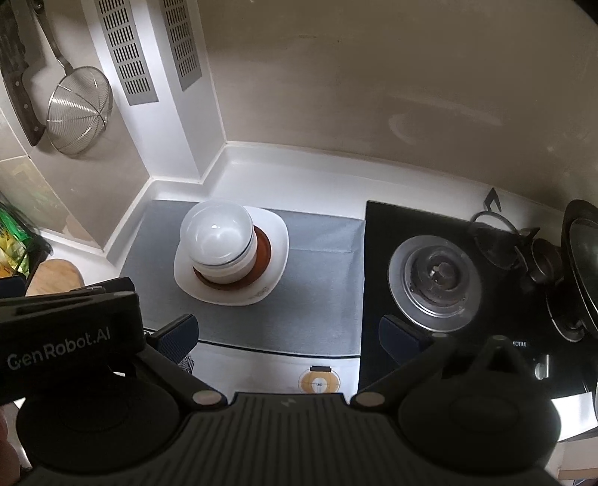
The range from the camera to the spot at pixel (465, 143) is 20 inches.
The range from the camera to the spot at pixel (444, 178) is 23 inches.
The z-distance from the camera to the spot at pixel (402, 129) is 21 inches.
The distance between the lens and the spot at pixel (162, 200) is 23 inches.
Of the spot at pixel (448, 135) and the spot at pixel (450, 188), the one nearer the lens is the spot at pixel (448, 135).
